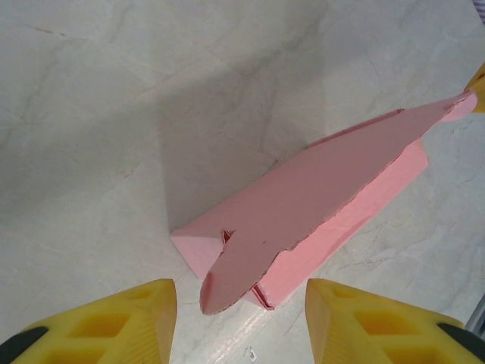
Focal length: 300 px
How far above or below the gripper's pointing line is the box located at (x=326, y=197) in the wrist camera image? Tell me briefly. Estimate: 0.013m up.
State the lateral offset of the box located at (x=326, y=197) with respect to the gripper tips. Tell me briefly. Just about 0.036m to the right.
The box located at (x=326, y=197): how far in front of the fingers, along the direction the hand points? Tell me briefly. Looks like 0.040m.
